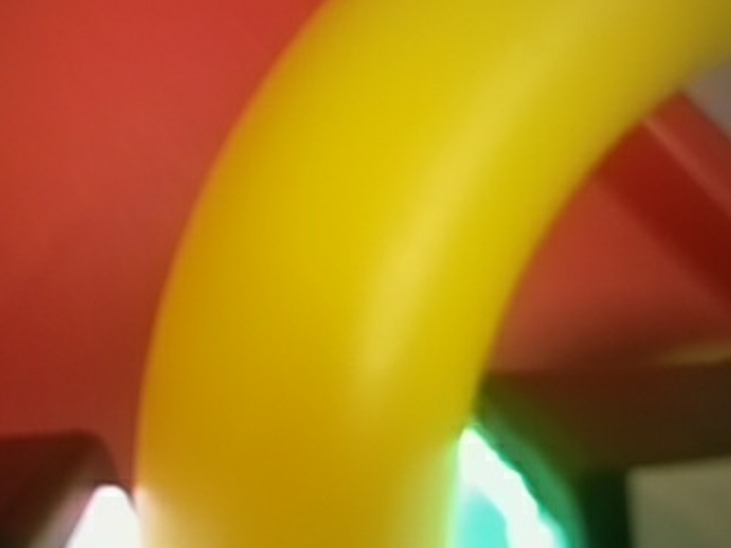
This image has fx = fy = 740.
| the spot at pixel 74,344 range from camera | 5 inches. |
| closer to viewer the spot at pixel 671,221 vs the spot at pixel 90,275 | The spot at pixel 90,275. |
| the spot at pixel 134,65 camera distance | 6 inches. |
